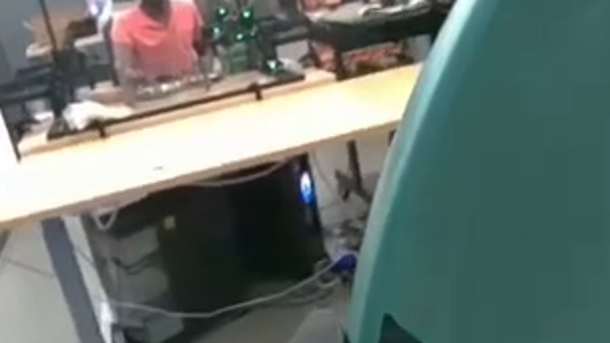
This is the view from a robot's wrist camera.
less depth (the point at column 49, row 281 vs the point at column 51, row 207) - The point at column 51, row 207
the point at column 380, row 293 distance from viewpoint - 0.1 m
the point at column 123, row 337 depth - 2.5 m
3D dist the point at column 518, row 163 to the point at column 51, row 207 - 1.7 m
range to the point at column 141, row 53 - 2.8 m
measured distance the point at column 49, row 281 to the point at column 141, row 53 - 1.3 m
